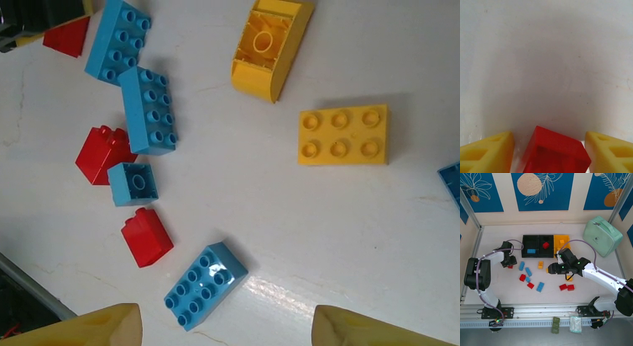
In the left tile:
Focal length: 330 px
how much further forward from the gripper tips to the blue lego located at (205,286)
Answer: Approx. 0.11 m.
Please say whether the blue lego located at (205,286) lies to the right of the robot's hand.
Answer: No.
